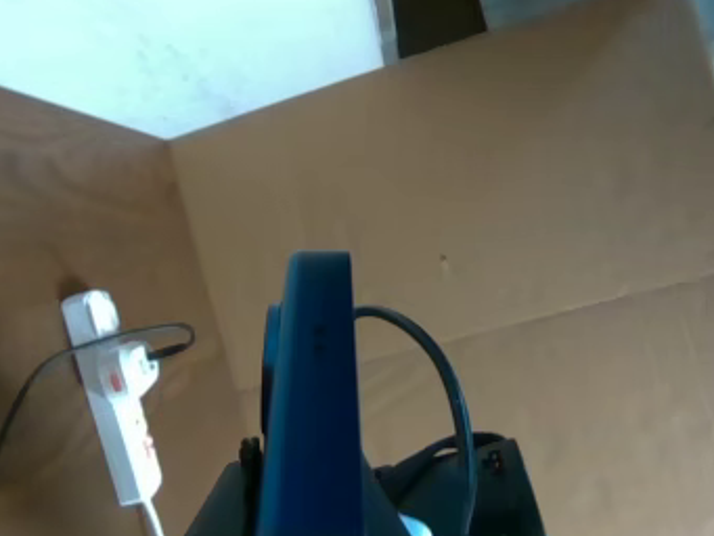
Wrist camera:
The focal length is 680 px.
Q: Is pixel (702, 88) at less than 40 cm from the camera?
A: no
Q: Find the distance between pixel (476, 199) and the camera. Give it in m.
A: 0.967 m
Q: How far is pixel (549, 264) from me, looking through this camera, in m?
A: 0.960 m
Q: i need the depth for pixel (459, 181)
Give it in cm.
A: 96.8 cm
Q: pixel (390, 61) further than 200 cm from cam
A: no
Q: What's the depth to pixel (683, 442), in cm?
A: 95.6 cm
